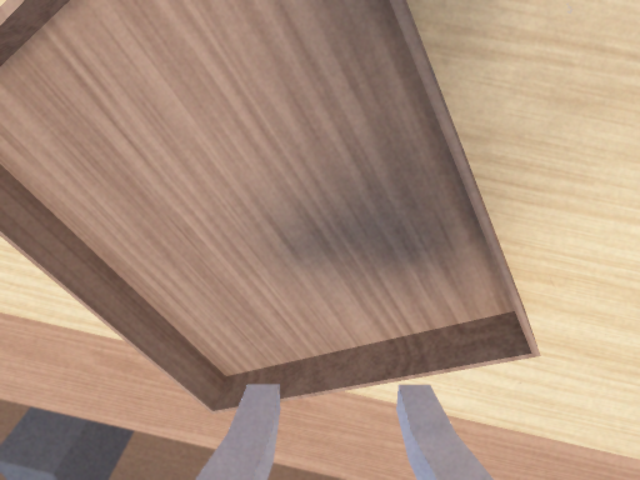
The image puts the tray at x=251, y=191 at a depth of 7 in.
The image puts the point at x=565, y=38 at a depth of 5 in.
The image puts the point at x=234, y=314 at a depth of 9 in.
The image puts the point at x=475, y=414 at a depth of 10 in.
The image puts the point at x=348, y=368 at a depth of 8 in.
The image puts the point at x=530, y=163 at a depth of 6 in.
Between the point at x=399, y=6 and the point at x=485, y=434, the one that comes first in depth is the point at x=399, y=6.
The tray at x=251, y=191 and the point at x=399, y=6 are 4 in apart.
